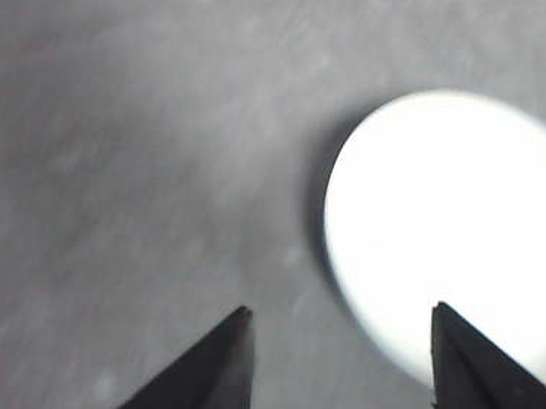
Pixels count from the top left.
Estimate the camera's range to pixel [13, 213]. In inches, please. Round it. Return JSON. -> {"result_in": 16}
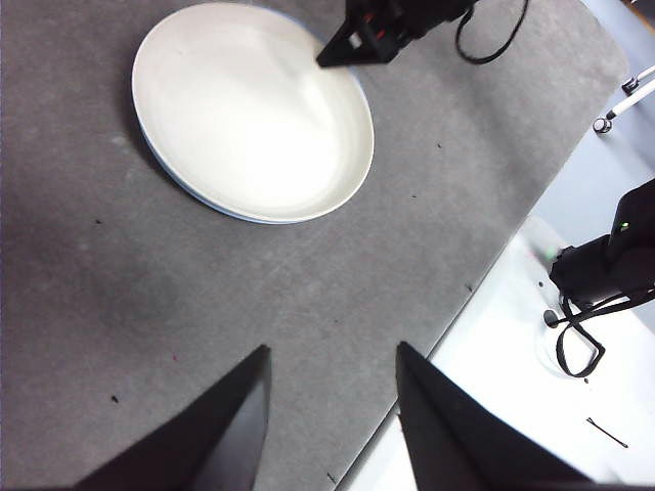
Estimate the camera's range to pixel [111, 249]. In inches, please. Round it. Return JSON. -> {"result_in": 13}
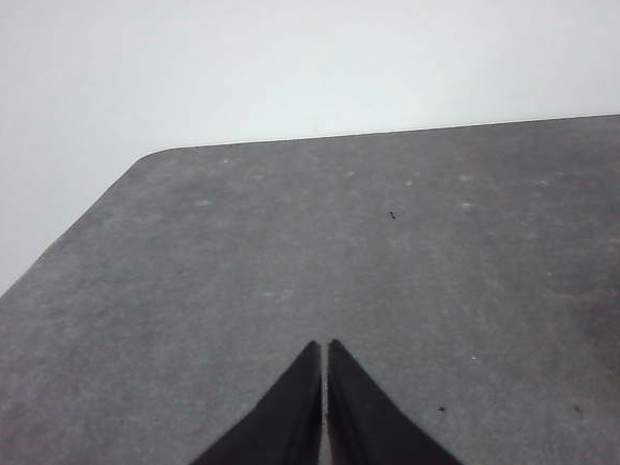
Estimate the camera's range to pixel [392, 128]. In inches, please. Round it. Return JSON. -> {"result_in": 28}
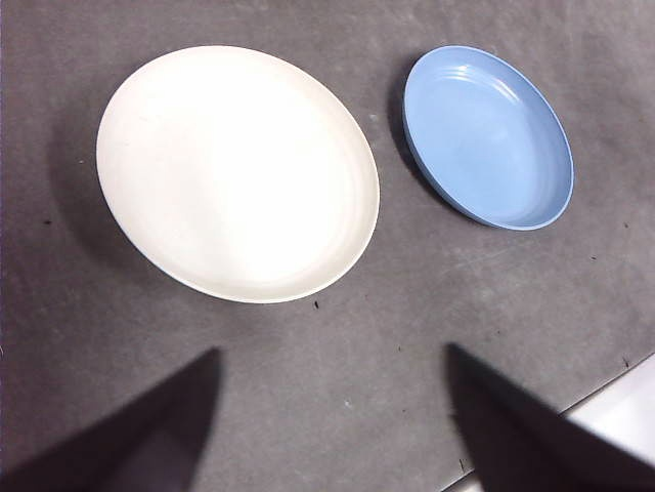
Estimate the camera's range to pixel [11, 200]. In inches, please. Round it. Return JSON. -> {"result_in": 11}
